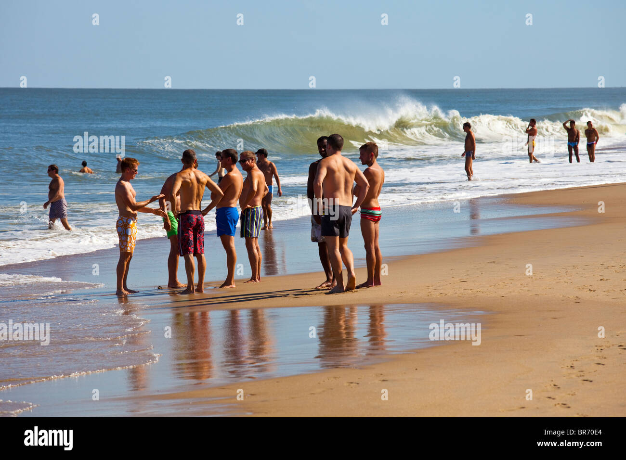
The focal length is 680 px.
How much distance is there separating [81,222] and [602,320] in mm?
11522

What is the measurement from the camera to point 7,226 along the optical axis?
1349 cm

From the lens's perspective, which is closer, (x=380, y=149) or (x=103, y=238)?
(x=103, y=238)

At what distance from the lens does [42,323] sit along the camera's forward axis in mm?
6340

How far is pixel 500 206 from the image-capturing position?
14.2 meters

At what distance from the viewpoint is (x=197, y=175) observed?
309 inches

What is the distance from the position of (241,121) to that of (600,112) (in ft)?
108

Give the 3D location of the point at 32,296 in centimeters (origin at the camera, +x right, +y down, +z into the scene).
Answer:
(-319, 75, 767)

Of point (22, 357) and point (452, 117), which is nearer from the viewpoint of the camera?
point (22, 357)

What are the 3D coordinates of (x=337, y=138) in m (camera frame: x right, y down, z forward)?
(0.25, -0.93, 6.82)

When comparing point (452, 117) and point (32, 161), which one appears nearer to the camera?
point (32, 161)

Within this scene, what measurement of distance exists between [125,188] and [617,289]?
5.11 m

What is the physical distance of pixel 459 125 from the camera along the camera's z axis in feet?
150

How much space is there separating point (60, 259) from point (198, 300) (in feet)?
13.9

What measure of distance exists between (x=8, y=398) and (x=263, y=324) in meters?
2.23

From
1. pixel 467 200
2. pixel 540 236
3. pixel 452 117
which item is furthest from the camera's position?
pixel 452 117

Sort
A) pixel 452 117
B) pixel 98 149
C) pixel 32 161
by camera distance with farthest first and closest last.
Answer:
pixel 452 117 → pixel 98 149 → pixel 32 161

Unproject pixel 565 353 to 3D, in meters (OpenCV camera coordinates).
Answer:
(1.61, 0.79, 4.31)

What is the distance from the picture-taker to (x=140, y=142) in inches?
1382

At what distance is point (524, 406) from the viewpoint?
3.51 m

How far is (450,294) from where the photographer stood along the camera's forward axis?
6492mm

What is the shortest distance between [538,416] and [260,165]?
30.5 feet

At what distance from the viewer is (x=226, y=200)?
313 inches
